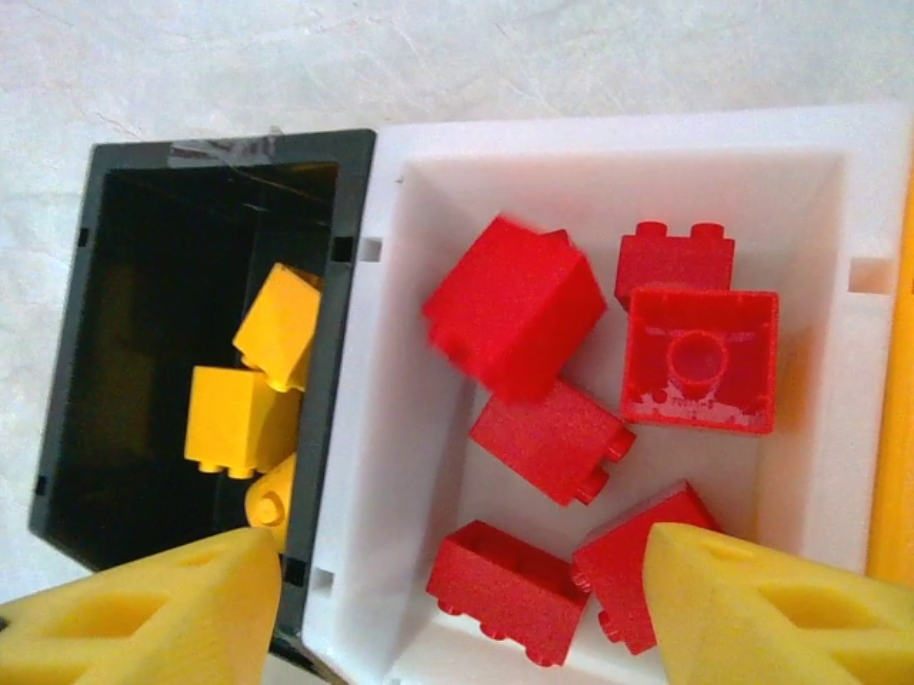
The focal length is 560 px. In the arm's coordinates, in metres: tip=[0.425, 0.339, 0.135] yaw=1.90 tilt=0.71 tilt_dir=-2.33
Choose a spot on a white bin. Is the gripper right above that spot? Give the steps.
White bin: at (357, 471)
Going straight down, the gripper lands at: (561, 498)
Error right in the picture ≈ -0.045 m
Error up in the picture ≈ 0.011 m
Picture right, in the arm's axes = (cos(yaw), sin(yaw)) = (cos(1.90), sin(1.90)) = (-0.323, 0.946)
Picture up, in the arm's axes = (-sin(yaw), cos(yaw)) = (-0.946, -0.323)
Move = error right × picture right + error up × picture up = -0.045 × (-0.323, 0.946) + 0.011 × (-0.946, -0.323) = (0.004, -0.046) m
Goal = tip + move = (0.425, 0.339) + (0.004, -0.046) = (0.429, 0.293) m
Length of the move = √(0.004² + (-0.046)²) = 0.046 m
Lined up (within 0.02 m)? 0.046 ≥ 0.02, so no
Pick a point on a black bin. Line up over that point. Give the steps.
Black bin: at (64, 357)
Going straight down, the gripper lands at: (561, 498)
Error right in the picture ≈ -0.165 m
Error up in the picture ≈ 0.049 m
Picture right, in the arm's axes = (cos(yaw), sin(yaw)) = (cos(1.90), sin(1.90)) = (-0.323, 0.946)
Picture up, in the arm's axes = (-sin(yaw), cos(yaw)) = (-0.946, -0.323)
Move = error right × picture right + error up × picture up = -0.165 × (-0.323, 0.946) + 0.049 × (-0.946, -0.323) = (0.007, -0.172) m
Goal = tip + move = (0.425, 0.339) + (0.007, -0.172) = (0.432, 0.167) m
Length of the move = √(0.007² + (-0.172)²) = 0.172 m
Lined up before the move (within 0.02 m)? 0.172 ≥ 0.02, so no
